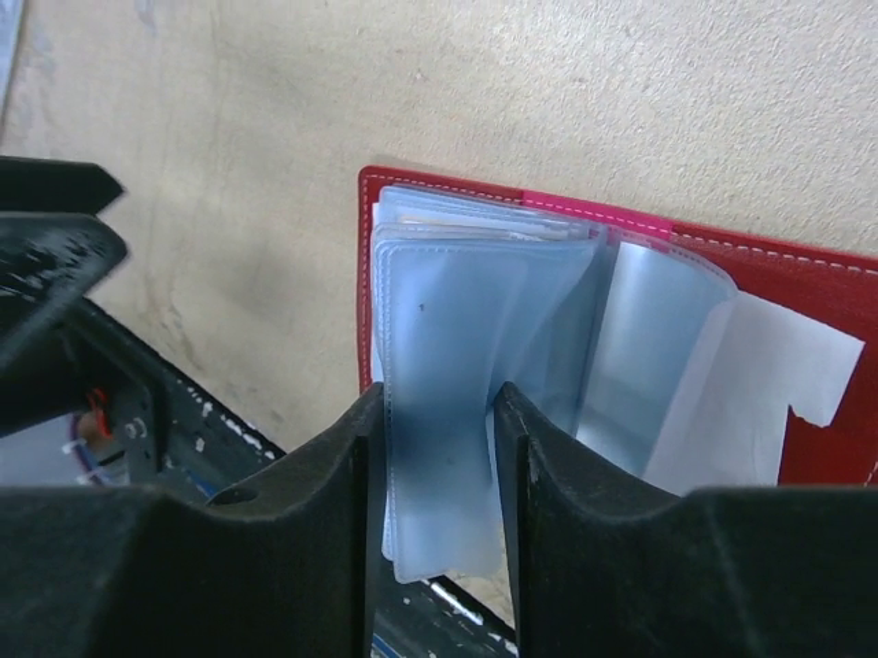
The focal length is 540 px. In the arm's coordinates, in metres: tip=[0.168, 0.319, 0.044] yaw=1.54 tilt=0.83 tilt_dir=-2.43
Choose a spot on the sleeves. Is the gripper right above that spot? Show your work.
Sleeves: pixel (439, 329)
Spot straight below the gripper: (443, 393)
Offset right in the image ≈ 0.007 m
Offset up in the image ≈ 0.022 m
Image right, in the arm's axes = (cos(yaw), sin(yaw)) = (cos(1.54), sin(1.54)) = (0.031, 1.000)
Image up, in the arm's axes = (-sin(yaw), cos(yaw)) = (-1.000, 0.031)
Move = offset right × image right + offset up × image up = 0.007 × (0.031, 1.000) + 0.022 × (-1.000, 0.031) = (-0.022, 0.008) m
New position = tip + move = (0.168, 0.319) + (-0.022, 0.008) = (0.146, 0.327) m
Distance to move = √((-0.022)² + 0.008²) = 0.023 m
Lined up (within 0.02 m)? 0.023 ≥ 0.02, so no
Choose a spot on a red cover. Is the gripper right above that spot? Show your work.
Red cover: pixel (810, 261)
Spot straight below the gripper: (443, 393)
Offset right in the image ≈ 0.077 m
Offset up in the image ≈ 0.039 m
Image right, in the arm's axes = (cos(yaw), sin(yaw)) = (cos(1.54), sin(1.54)) = (0.031, 1.000)
Image up, in the arm's axes = (-sin(yaw), cos(yaw)) = (-1.000, 0.031)
Move = offset right × image right + offset up × image up = 0.077 × (0.031, 1.000) + 0.039 × (-1.000, 0.031) = (-0.037, 0.078) m
New position = tip + move = (0.168, 0.319) + (-0.037, 0.078) = (0.131, 0.397) m
Distance to move = √((-0.037)² + 0.078²) = 0.086 m
Lined up (within 0.02 m)? 0.086 ≥ 0.02, so no
